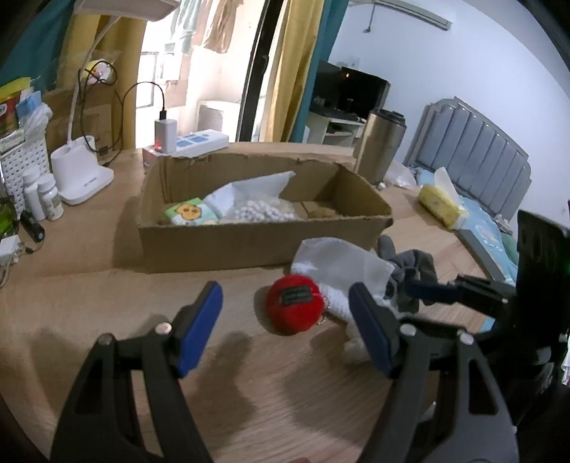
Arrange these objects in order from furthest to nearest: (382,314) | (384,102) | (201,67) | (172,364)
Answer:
(201,67) → (384,102) → (382,314) → (172,364)

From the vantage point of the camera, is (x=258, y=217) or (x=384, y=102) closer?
(x=258, y=217)

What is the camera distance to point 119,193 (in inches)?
10.14

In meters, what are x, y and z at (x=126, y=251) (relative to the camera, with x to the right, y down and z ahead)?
(-0.168, 0.023, 0.190)

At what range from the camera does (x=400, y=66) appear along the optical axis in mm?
1400

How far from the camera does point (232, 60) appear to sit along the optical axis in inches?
48.40

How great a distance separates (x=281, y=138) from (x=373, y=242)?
97.4cm

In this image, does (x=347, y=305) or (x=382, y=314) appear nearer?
(x=382, y=314)

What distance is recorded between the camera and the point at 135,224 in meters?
0.222

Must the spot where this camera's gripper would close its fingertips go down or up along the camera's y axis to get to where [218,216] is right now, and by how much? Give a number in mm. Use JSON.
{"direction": "up", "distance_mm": 49}

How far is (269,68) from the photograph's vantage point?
1.010 meters

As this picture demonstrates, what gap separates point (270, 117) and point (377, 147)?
0.703m

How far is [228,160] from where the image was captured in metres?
0.253

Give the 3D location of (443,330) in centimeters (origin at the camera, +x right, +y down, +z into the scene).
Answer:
(10.6, 6.7, 10.4)

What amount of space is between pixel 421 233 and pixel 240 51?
1.632 meters

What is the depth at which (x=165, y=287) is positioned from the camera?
0.575 ft

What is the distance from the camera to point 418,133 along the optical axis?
1.661 m

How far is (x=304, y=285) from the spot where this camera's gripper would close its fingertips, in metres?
0.052

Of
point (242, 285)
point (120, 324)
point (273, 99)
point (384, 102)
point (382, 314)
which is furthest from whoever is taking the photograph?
point (384, 102)

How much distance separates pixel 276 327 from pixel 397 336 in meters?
0.123

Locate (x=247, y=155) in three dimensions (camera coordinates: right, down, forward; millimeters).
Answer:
(-45, -93, 257)

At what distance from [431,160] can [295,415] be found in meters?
2.308

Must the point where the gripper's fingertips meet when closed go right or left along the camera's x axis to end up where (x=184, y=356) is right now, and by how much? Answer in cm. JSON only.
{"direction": "left", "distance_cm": 3.6}

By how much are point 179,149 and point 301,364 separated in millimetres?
379

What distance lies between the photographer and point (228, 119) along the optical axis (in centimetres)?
206.0

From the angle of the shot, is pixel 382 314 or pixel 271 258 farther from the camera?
pixel 271 258

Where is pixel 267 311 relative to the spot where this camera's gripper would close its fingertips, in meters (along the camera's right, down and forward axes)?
(-0.014, 0.037, 0.052)
